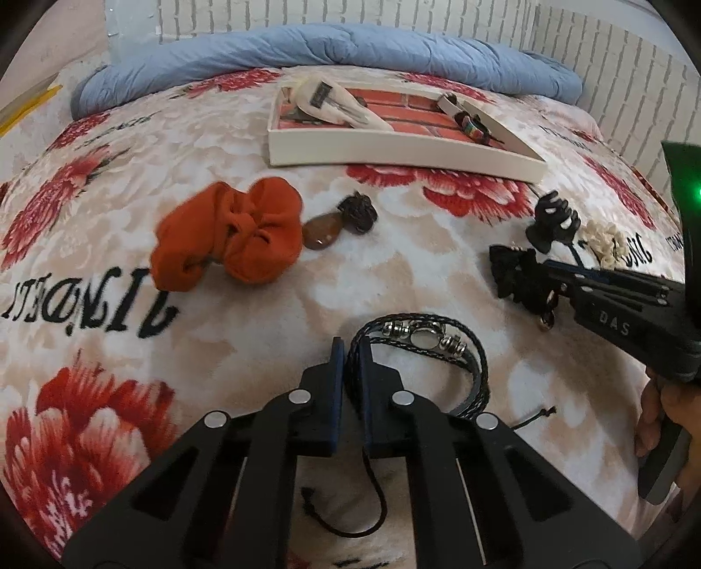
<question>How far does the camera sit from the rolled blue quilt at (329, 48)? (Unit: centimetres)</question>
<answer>57.9 cm.</answer>
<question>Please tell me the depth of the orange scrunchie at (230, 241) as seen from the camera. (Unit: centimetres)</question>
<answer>12.2 cm.</answer>
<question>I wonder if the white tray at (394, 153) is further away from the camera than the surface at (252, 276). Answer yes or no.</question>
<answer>Yes.</answer>
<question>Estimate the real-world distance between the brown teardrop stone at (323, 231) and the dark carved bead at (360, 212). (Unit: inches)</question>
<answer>1.1 in.</answer>
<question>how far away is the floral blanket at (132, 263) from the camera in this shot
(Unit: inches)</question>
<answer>5.8 in.</answer>
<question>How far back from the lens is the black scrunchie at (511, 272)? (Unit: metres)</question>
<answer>0.153 m.</answer>
